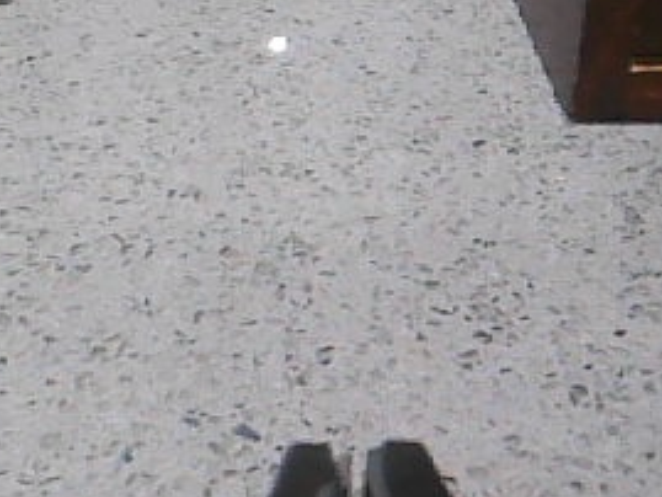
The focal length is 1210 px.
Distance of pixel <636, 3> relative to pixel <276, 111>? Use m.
It's about 0.081 meters.
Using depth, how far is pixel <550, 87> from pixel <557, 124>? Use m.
I'd say 0.016 meters.
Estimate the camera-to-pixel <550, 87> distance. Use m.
Estimated at 0.279 meters.
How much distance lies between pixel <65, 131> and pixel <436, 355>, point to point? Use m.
Just about 0.103 meters.
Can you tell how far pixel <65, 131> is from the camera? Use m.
It's roughly 0.264 meters from the lens.
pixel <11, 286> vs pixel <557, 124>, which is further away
Pixel <557, 124> is more distant.
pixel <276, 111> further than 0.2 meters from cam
yes
